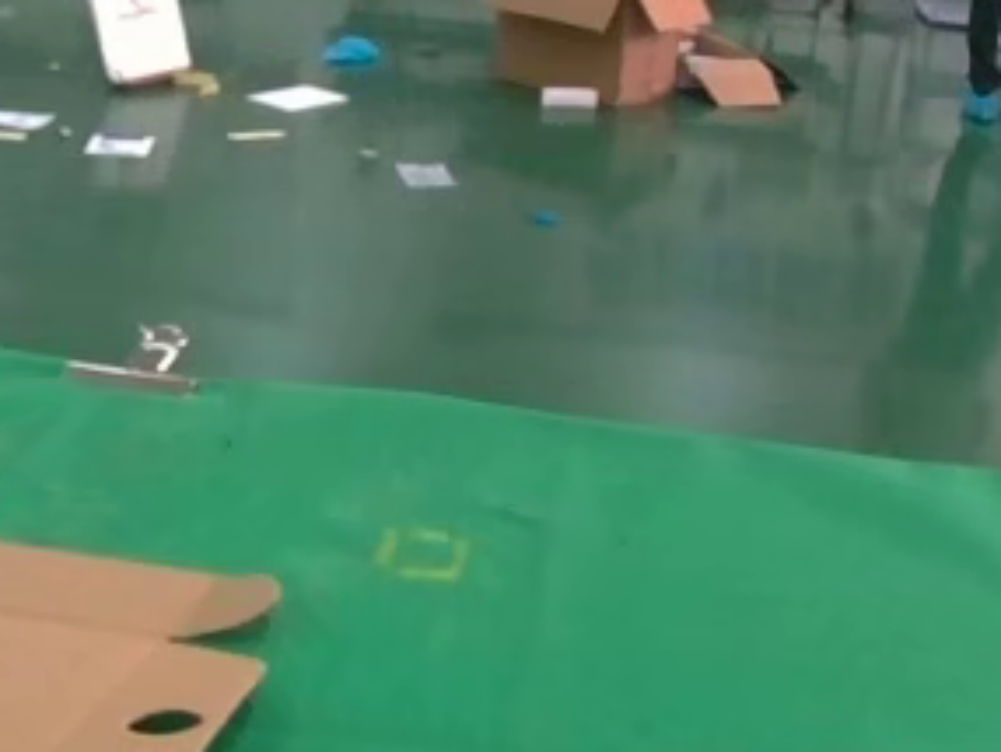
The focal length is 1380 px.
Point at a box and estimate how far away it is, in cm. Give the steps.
Location: (568, 33)
Edges: (498, 23), (678, 44)
Size in pixels = √((678 - 498)² + (44 - 23)²) = 181 px
Actual size ≈ 58.3 cm
Depth = focal length × actual size / size in pixels = 1380 × 58.3 / 181 = 444.5 cm
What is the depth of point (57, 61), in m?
4.281
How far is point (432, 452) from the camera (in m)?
0.720
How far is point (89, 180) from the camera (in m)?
3.375
